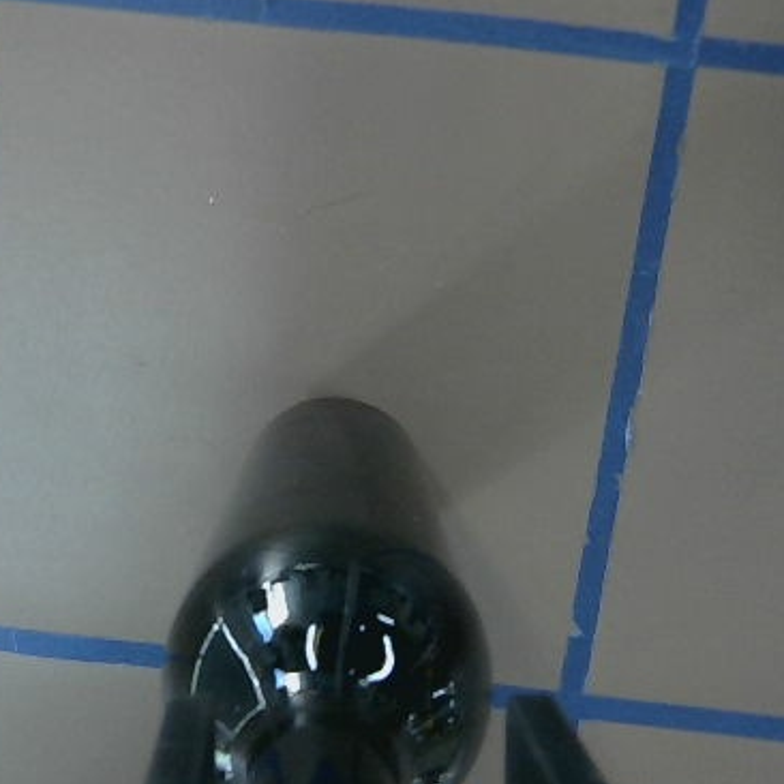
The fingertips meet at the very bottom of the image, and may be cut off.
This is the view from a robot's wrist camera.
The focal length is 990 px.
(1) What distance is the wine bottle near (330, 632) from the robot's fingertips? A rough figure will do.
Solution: Around 4 cm
